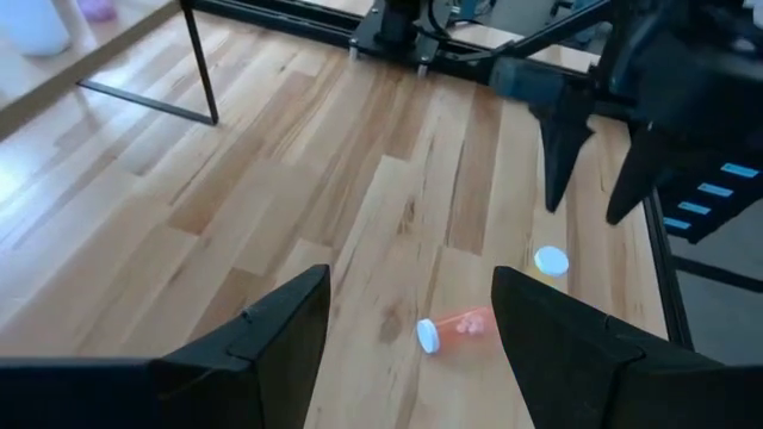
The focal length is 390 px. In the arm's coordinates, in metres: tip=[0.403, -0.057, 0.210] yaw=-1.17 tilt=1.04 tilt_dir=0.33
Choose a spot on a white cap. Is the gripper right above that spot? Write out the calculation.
White cap: at (552, 262)
Spot straight below the gripper: below the image
Error right in the image ≈ 0.147 m
Error up in the image ≈ 0.119 m
Image right, in the arm's axes = (cos(yaw), sin(yaw)) = (cos(-1.17), sin(-1.17)) = (0.390, -0.921)
Image up, in the arm's axes = (-sin(yaw), cos(yaw)) = (0.921, 0.390)
Move = error right × image right + error up × image up = 0.147 × (0.390, -0.921) + 0.119 × (0.921, 0.390) = (0.167, -0.089) m
New position = tip + move = (0.403, -0.057) + (0.167, -0.089) = (0.570, -0.146) m
Length of the move = √(0.167² + (-0.089)²) = 0.189 m
Lined up (within 0.02 m)? 0.189 ≥ 0.02, so no
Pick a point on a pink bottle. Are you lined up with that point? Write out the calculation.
Pink bottle: at (446, 333)
Spot straight below the gripper: below the image
Error right in the image ≈ 0.069 m
Error up in the image ≈ 0.081 m
Image right, in the arm's axes = (cos(yaw), sin(yaw)) = (cos(-1.17), sin(-1.17)) = (0.390, -0.921)
Image up, in the arm's axes = (-sin(yaw), cos(yaw)) = (0.921, 0.390)
Move = error right × image right + error up × image up = 0.069 × (0.390, -0.921) + 0.081 × (0.921, 0.390) = (0.102, -0.032) m
New position = tip + move = (0.403, -0.057) + (0.102, -0.032) = (0.505, -0.089) m
Length of the move = √(0.102² + (-0.032)²) = 0.107 m
Lined up (within 0.02 m)? 0.107 ≥ 0.02, so no
